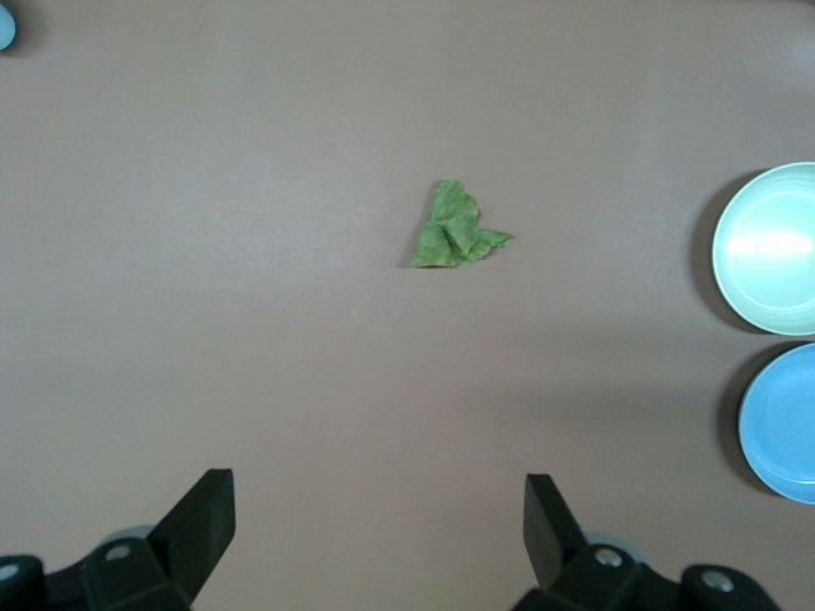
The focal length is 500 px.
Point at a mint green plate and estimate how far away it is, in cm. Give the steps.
Position in the image: (765, 229)
Opposite edges: (763, 173), (763, 329)
Size in the image = 329 - 173 = 156 px
Physical size: about 17.9 cm
Depth = focal length * physical size / size in the image = 500 * 17.9 / 156 = 57.4 cm
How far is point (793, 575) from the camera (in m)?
0.614
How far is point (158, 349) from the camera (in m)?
0.629
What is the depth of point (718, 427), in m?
0.605
